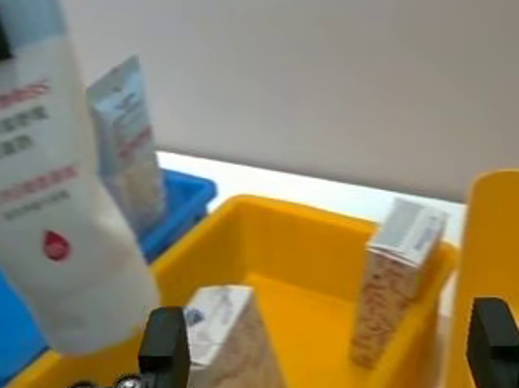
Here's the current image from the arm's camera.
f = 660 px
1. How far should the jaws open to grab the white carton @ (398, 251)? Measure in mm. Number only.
33
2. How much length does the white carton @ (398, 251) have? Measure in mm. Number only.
113
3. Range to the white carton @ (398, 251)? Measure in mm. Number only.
384
